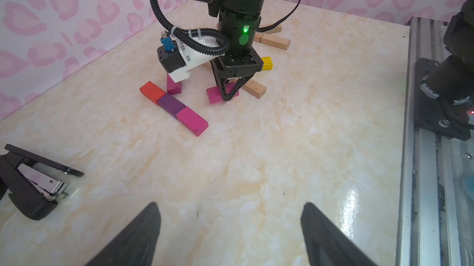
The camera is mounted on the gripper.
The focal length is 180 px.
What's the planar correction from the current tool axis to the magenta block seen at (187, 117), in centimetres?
left: 8.2 and down: 7.5
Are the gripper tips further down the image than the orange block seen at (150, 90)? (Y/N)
Y
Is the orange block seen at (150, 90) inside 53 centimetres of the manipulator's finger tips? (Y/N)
Y
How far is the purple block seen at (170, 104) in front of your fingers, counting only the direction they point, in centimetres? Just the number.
26.6
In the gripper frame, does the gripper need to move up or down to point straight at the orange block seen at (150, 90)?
down
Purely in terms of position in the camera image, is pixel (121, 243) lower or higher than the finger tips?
lower
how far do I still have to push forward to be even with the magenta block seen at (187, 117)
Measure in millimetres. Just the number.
235
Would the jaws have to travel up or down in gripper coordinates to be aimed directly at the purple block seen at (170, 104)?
down
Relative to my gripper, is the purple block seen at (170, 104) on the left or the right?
left
